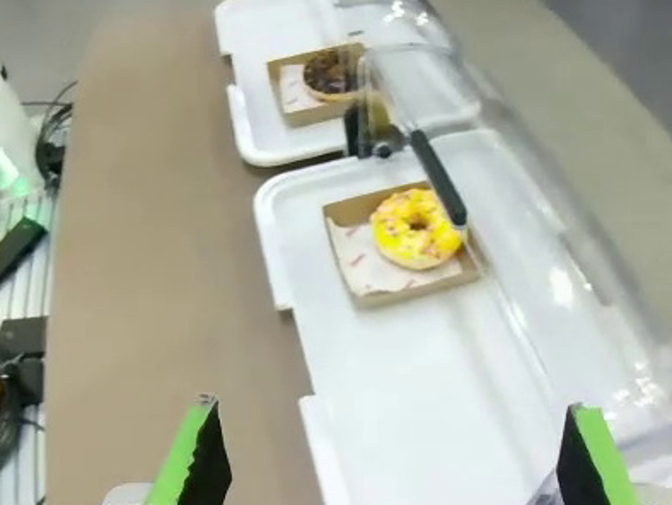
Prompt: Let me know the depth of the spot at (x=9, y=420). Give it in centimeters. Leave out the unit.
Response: 70.3

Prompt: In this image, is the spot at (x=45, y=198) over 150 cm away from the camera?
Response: Nope.

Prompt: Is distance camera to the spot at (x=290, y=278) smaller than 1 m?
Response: Yep.

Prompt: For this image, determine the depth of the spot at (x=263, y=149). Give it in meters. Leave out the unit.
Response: 0.754

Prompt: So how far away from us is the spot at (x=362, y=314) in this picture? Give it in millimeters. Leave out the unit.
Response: 586

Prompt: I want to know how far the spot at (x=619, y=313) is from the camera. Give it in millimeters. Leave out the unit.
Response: 367

